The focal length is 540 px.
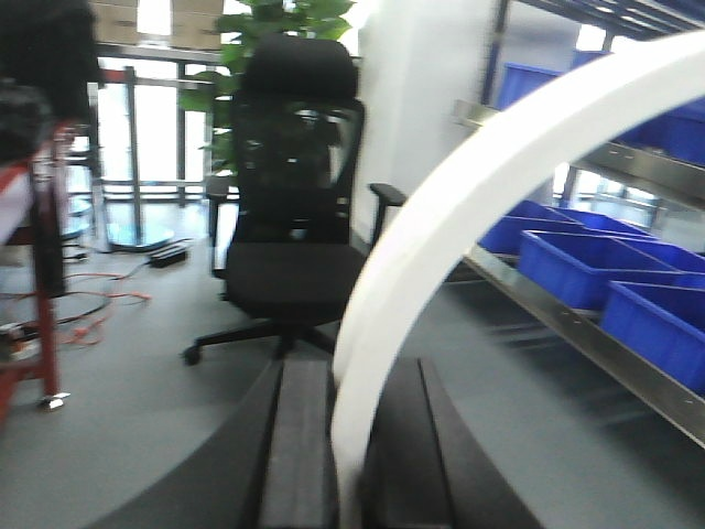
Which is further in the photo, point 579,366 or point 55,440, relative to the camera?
point 579,366

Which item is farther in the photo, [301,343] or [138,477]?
[301,343]

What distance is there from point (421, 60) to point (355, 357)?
7.607 feet

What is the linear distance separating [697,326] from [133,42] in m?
2.428

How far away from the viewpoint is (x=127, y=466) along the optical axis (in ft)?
4.638

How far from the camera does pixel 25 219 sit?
54.54 inches

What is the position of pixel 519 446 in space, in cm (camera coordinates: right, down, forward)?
(54.3, 62.3, 164.4)

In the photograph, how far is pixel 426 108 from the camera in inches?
91.68

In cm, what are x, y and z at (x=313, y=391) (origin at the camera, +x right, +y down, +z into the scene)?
(-0.4, 2.5, 9.0)

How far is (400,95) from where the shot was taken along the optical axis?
2.293 m

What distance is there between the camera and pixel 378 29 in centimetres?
248.4

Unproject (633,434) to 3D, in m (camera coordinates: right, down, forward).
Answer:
(0.945, 0.624, 1.750)

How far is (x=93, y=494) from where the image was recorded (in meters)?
1.328

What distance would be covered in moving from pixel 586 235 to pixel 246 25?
1.695 metres

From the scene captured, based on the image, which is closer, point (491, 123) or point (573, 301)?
point (491, 123)

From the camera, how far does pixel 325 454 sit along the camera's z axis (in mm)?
79

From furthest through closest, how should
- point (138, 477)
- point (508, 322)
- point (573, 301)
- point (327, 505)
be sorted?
point (508, 322) > point (573, 301) > point (138, 477) > point (327, 505)

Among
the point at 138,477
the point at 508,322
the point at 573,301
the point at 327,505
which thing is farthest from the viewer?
the point at 508,322

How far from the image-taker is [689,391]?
1.372 metres

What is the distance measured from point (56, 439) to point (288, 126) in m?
1.161

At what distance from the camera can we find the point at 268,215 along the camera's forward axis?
189.9cm

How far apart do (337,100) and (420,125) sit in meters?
0.589

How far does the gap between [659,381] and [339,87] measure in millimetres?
1308
